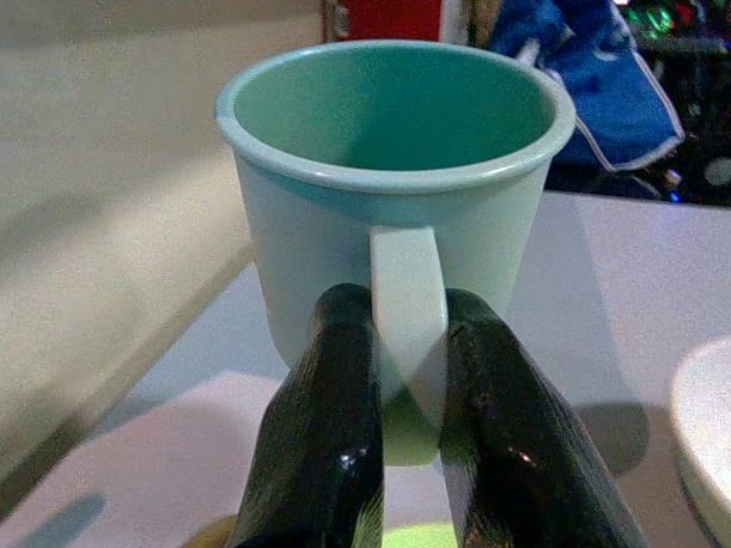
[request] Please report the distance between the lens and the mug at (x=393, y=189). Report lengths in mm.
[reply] 80 mm
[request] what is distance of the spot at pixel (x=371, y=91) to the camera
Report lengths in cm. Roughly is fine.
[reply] 14 cm
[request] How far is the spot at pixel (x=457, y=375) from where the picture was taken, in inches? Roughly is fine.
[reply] 3 in
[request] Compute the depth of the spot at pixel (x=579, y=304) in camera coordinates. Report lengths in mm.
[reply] 373 mm
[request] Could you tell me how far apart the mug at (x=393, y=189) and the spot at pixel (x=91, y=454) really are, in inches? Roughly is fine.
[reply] 10 in
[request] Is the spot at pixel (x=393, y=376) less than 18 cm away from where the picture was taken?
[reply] Yes
